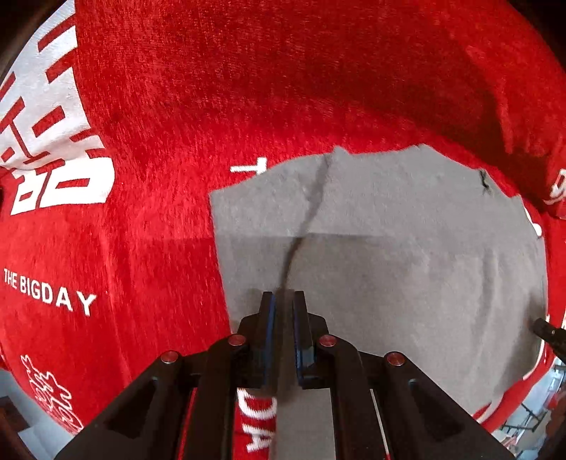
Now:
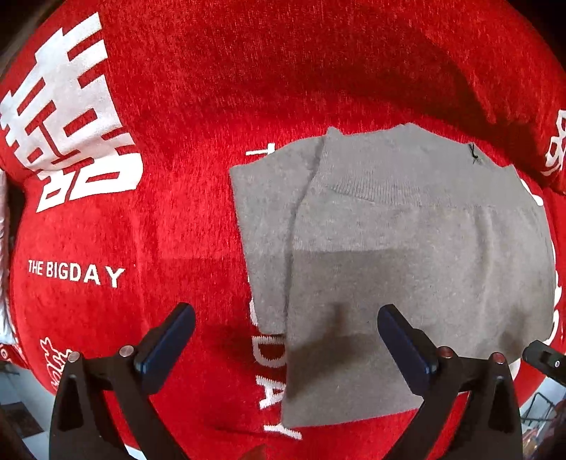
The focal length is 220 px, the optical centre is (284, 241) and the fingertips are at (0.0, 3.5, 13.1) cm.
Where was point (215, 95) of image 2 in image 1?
[197, 94]
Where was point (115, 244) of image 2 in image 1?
[86, 266]
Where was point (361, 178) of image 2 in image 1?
[369, 214]
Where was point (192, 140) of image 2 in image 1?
[169, 146]
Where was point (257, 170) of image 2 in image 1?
[245, 194]
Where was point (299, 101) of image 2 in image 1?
[300, 107]
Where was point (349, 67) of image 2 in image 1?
[369, 73]
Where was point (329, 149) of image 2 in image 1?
[333, 174]
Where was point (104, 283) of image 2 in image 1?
[77, 310]
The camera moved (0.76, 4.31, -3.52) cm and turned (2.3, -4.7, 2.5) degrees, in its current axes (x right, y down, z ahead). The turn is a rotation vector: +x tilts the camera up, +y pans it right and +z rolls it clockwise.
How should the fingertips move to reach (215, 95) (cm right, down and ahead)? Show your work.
Match in image 1: (197, 94)
Lens distortion: too large to triangulate
Estimated depth ≈ 20.2 cm
Right of the camera ≈ -7.9 cm
Down from the camera ≈ -16.7 cm
From the fingertips = (right, down, depth) − fingertips = (-7.9, -16.7, 20.2) − (0.0, 3.5, 13.1) = (-7.9, -20.2, 7.1) cm
Would the fingertips close on that exact spot? no
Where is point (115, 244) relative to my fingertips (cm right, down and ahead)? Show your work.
Match in image 1: (86, 266)
Lens distortion: too large to triangulate
Estimated depth ≈ 22.9 cm
Right of the camera ≈ -22.6 cm
Down from the camera ≈ 0.4 cm
From the fingertips = (right, down, depth) − fingertips = (-22.6, 0.4, 22.9) − (0.0, 3.5, 13.1) = (-22.6, -3.1, 9.8) cm
Would the fingertips close on that exact spot? no
